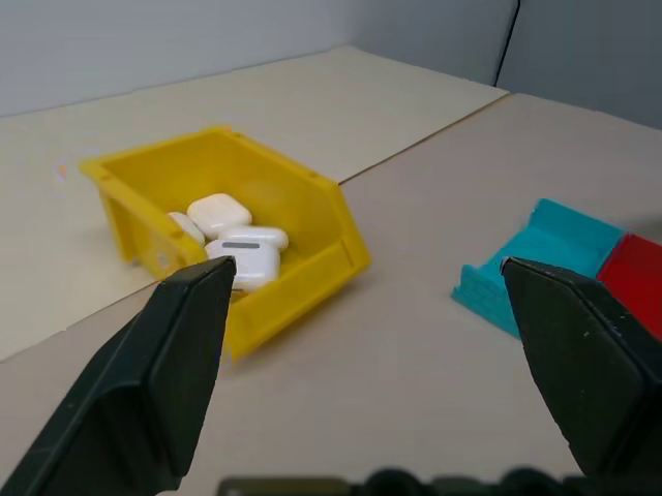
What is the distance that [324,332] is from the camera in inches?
10.42

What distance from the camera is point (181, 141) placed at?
0.309 metres

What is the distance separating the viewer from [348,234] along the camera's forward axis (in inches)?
10.50

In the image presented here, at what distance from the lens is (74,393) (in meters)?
0.059

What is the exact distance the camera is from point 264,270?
0.250 meters

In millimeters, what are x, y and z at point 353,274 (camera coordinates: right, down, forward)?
(15, 16, 271)

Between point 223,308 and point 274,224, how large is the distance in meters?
0.225

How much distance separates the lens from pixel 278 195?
297 millimetres

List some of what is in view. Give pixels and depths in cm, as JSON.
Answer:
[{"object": "bin", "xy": [309, 222], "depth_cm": 28.7}]

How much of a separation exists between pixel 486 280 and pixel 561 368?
200 millimetres

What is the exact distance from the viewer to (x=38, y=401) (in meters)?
0.217

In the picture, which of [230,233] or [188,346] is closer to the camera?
[188,346]

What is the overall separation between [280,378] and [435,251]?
6.67 inches

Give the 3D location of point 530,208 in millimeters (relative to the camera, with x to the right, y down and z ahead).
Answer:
(197, -41, 401)

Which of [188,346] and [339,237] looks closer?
[188,346]

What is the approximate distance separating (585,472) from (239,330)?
0.559ft

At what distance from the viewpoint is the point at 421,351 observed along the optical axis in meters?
0.255

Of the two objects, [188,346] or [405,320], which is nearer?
[188,346]
